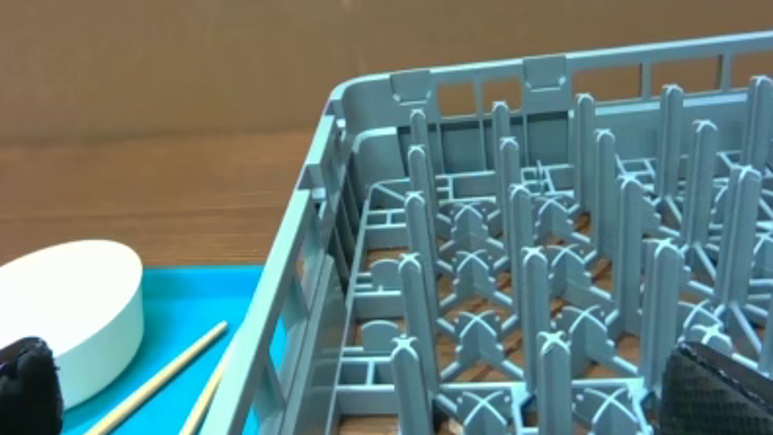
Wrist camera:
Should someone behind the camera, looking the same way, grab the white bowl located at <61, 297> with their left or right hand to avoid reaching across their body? Left.
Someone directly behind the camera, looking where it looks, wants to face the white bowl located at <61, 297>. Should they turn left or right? Left.
